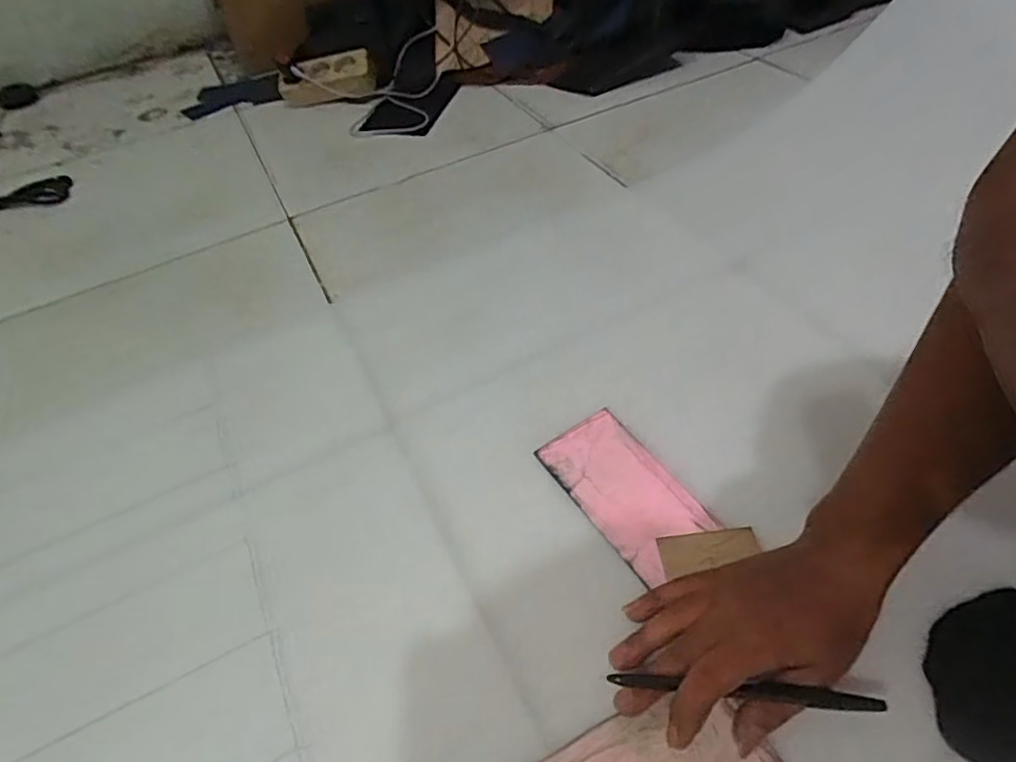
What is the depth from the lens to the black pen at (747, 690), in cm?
34.4
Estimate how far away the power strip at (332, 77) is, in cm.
94.7
